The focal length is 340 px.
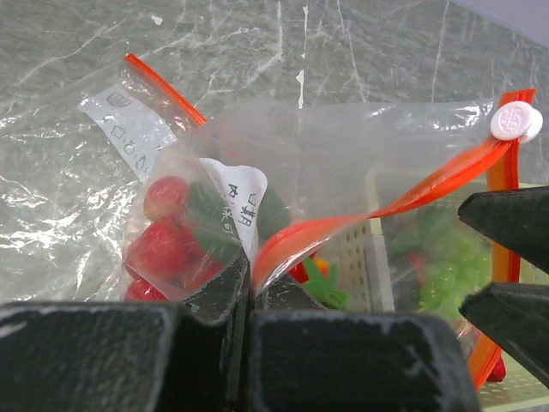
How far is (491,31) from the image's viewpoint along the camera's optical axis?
2.029 ft

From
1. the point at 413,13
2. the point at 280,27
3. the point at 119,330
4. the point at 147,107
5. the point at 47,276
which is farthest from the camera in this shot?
the point at 413,13

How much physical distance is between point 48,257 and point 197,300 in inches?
9.42

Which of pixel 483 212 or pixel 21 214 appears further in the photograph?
pixel 21 214

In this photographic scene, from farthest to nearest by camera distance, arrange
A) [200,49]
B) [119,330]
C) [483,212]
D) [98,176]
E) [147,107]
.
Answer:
1. [200,49]
2. [147,107]
3. [98,176]
4. [483,212]
5. [119,330]

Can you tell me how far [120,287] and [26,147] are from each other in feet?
0.48

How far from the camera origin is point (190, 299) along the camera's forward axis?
0.09 m

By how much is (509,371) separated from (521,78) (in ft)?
1.69

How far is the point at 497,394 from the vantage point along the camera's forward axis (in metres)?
0.29

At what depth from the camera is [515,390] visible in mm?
304

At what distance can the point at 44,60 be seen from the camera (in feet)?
1.04

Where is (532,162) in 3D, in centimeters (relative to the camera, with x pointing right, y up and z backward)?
(41.5, 7.3, -53.3)

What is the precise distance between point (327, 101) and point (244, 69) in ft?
0.36

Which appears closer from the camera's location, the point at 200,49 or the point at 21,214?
the point at 21,214

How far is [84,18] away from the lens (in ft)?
1.13

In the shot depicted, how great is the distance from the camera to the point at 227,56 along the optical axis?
39.1 cm

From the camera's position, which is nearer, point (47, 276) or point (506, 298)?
point (506, 298)

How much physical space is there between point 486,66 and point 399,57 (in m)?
0.20

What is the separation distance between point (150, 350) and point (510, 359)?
490 mm

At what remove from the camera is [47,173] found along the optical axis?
28.3 centimetres

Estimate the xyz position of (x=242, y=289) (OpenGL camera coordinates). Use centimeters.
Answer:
(-0.9, -2.3, -9.3)

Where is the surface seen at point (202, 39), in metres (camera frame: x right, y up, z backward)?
(-0.083, 0.195, -0.386)

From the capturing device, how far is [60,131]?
298mm
